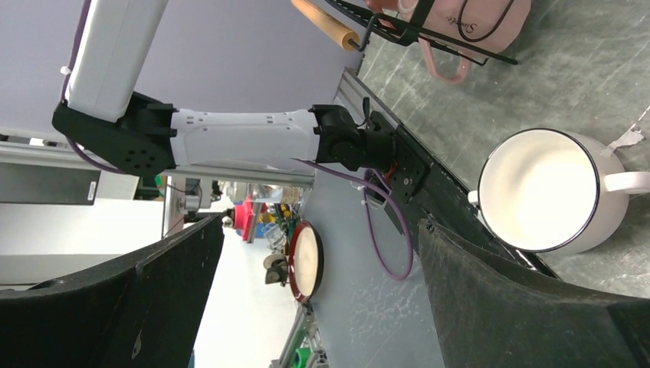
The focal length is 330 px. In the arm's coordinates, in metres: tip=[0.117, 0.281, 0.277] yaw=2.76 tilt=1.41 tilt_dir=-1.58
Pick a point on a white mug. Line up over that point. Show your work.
White mug: at (551, 195)
Going straight down, the gripper lands at: (642, 248)
Offset right in the image ≈ -0.057 m
Offset up in the image ≈ 0.055 m
Image right, in the arm's axes = (cos(yaw), sin(yaw)) = (cos(2.76), sin(2.76)) = (-0.928, 0.372)
Image up, in the arm's axes = (-sin(yaw), cos(yaw)) = (-0.372, -0.928)
Move = offset right · image right + offset up · image up = -0.057 · (-0.928, 0.372) + 0.055 · (-0.372, -0.928) = (0.032, -0.072) m
New position = tip + move = (0.117, 0.281) + (0.032, -0.072) = (0.149, 0.209) m
Length of the move = √(0.032² + (-0.072)²) = 0.079 m
Lined up to begin with (within 0.02 m)? 0.079 ≥ 0.02, so no
